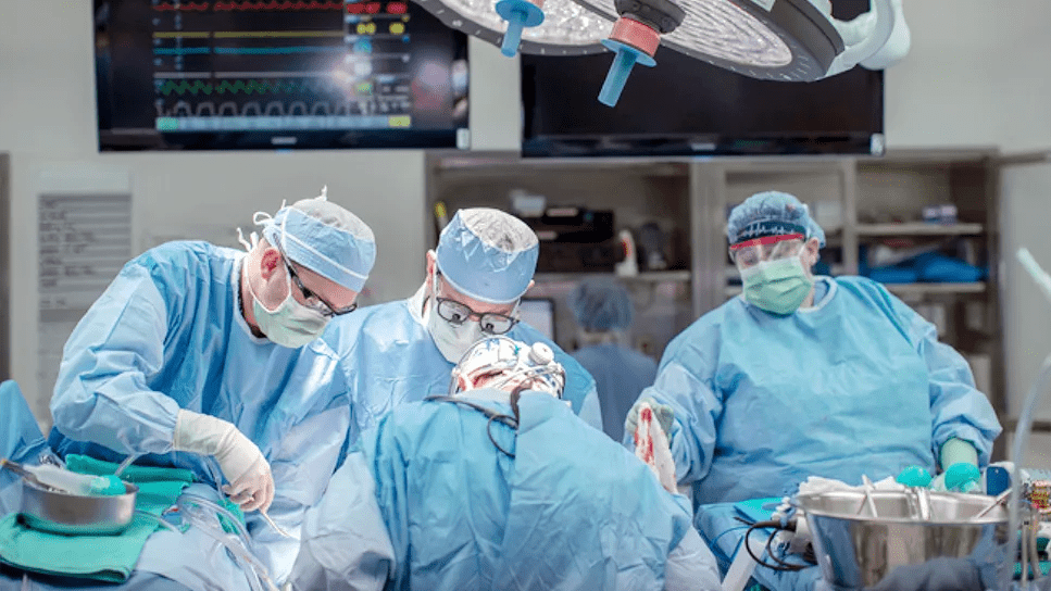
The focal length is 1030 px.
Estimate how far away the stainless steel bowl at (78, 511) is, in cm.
161.0
